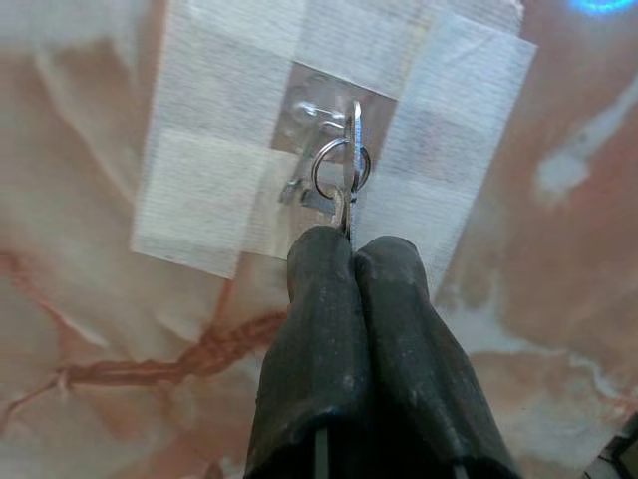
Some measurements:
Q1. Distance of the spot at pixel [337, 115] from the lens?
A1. That's 114 mm.

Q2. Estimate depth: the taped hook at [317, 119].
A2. Somewhere near 114 mm.

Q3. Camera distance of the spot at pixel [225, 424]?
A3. The depth is 158 mm.

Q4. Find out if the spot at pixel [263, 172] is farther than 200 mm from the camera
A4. No.

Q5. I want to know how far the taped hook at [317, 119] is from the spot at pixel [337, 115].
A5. They're about 6 mm apart.

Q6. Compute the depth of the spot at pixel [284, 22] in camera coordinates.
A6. 104 mm or so.

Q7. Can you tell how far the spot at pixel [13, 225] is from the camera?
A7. I'd say 122 mm.

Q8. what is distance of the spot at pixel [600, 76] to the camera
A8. It's 114 mm away.

